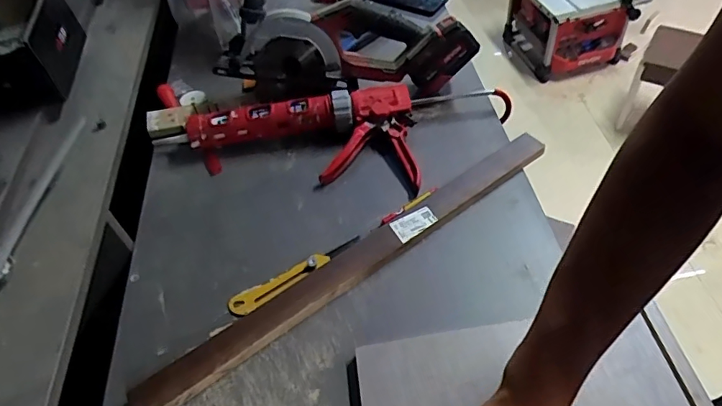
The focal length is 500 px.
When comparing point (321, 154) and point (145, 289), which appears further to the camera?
point (321, 154)

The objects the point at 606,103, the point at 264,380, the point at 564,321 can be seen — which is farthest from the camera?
the point at 606,103

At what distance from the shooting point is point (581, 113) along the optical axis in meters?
2.066

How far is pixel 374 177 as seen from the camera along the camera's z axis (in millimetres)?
751

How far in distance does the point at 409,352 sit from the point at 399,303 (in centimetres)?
8.1

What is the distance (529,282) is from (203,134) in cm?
53.4

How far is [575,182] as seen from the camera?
1.892 metres

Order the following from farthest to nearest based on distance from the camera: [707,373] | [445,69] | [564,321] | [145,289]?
[707,373], [445,69], [145,289], [564,321]

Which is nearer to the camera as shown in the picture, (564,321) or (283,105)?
(564,321)

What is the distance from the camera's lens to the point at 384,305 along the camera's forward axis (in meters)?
0.617

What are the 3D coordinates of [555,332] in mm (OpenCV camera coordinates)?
(152, 101, 381)

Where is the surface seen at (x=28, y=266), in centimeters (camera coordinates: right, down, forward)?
(-36.9, 7.1, 57.2)

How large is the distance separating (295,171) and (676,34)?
1.551 metres

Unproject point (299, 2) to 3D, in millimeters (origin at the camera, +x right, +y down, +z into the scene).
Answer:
(-135, -443, 1124)

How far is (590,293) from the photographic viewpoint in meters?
0.379

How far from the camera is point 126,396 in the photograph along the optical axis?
552 mm

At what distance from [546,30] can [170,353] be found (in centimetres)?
193.7

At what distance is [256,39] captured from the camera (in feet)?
2.623

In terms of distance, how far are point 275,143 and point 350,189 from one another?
0.159 m

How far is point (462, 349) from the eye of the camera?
1.791ft

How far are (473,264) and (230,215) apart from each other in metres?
0.349

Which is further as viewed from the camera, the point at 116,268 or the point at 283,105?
the point at 283,105

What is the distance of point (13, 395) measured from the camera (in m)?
0.495
